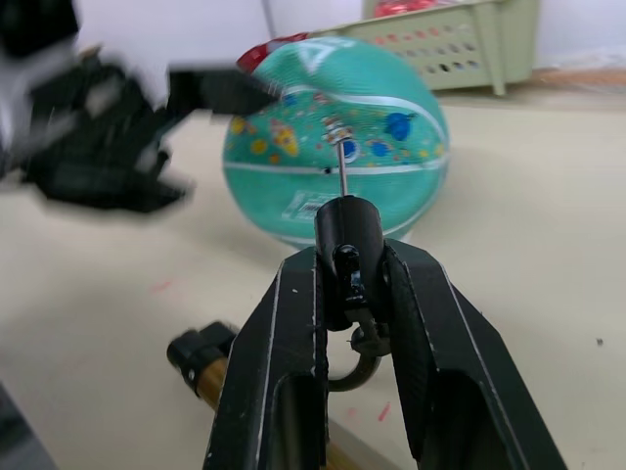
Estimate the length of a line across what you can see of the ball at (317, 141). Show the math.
True size ~ 16.5 cm
Edge pixels: (225, 149), (447, 130)
Size in pixels = sqrt((447 - 225)**2 + (149 - 130)**2) = 223 px
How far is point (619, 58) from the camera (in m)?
0.465
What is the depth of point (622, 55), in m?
0.471
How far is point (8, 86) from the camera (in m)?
0.167
